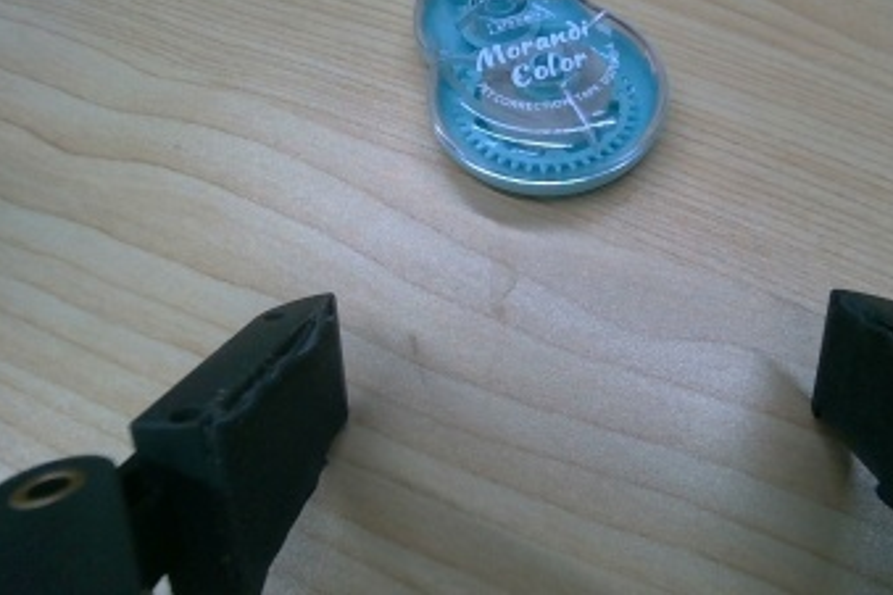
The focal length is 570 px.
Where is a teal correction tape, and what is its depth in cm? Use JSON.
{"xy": [543, 75], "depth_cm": 12.1}
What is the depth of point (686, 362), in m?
0.105
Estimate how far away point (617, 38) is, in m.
0.127
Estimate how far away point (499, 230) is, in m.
0.119
